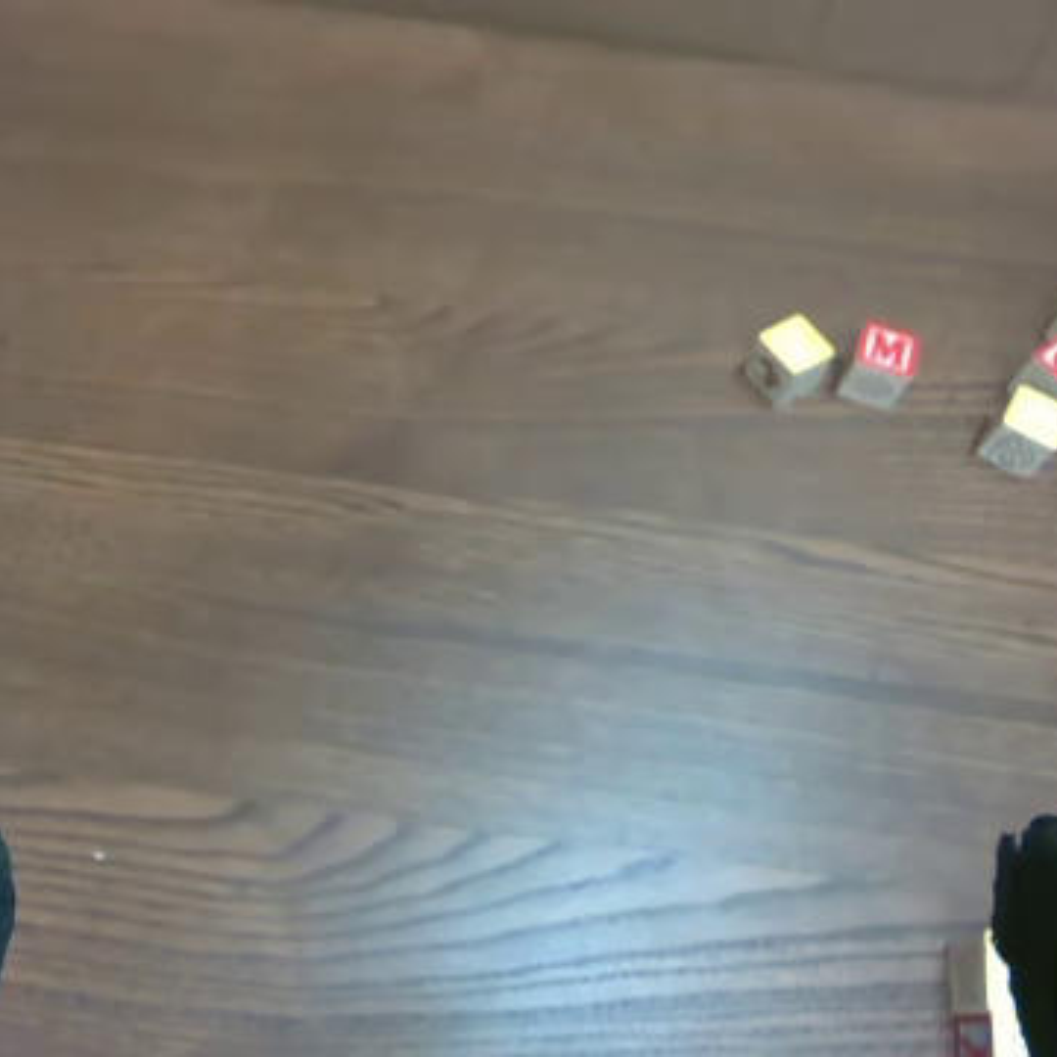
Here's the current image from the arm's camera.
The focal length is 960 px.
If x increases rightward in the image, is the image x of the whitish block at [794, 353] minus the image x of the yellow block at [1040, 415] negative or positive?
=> negative
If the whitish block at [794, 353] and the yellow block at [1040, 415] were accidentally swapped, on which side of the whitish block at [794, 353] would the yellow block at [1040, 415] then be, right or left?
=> left
